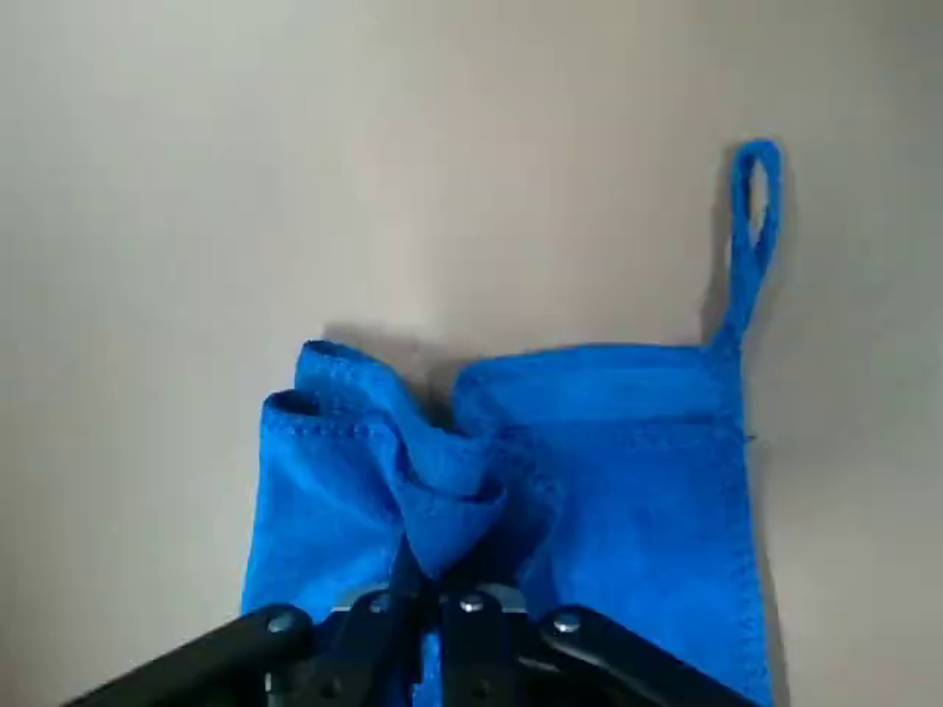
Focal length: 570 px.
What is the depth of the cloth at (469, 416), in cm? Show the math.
Physical size ~ 12.2 cm
Endpoints: (262, 412), (742, 422)
Size in the image = sqrt((742 - 262)**2 + (422 - 412)**2) = 480 px
Depth = focal length * physical size / size in the image = 570 * 12.2 / 480 = 14.5 cm
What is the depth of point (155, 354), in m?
0.178
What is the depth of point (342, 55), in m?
0.146
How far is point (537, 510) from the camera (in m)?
0.144
